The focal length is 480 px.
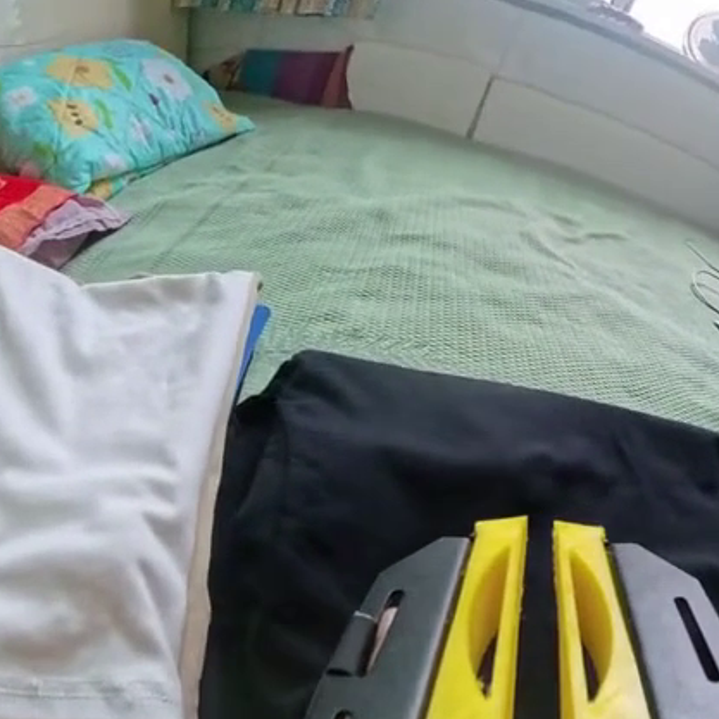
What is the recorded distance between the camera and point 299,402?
1.096 ft

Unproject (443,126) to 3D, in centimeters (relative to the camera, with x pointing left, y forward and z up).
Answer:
(-20.4, 151.2, 74.1)

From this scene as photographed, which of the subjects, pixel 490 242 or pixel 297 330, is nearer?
pixel 297 330

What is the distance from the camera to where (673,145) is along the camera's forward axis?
4.403 ft

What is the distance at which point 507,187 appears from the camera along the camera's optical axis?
3.566 feet

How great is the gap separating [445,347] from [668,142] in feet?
4.616

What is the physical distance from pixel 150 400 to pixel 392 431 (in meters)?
0.153

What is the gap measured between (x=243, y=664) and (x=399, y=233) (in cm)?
61.4

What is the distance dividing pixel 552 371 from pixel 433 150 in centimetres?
93.4

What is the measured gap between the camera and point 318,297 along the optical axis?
21.37 inches

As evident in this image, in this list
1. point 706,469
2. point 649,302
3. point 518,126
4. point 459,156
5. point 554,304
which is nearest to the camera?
point 706,469

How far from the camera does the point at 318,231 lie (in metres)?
0.702

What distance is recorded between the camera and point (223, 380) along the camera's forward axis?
1.049ft

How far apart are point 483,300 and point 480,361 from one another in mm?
129

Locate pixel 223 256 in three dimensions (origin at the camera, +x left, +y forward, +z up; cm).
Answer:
(17.0, 62.6, 13.2)

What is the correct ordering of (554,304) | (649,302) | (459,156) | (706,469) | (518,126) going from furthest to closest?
(518,126), (459,156), (649,302), (554,304), (706,469)

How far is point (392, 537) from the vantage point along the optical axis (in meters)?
0.257

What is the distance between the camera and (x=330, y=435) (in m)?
0.303

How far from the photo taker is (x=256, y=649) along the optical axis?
209 millimetres

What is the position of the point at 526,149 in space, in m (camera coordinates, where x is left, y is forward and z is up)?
(-0.460, 1.482, 0.693)

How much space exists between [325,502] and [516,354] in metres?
0.301

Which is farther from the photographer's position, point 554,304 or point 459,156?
point 459,156

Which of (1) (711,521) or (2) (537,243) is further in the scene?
(2) (537,243)
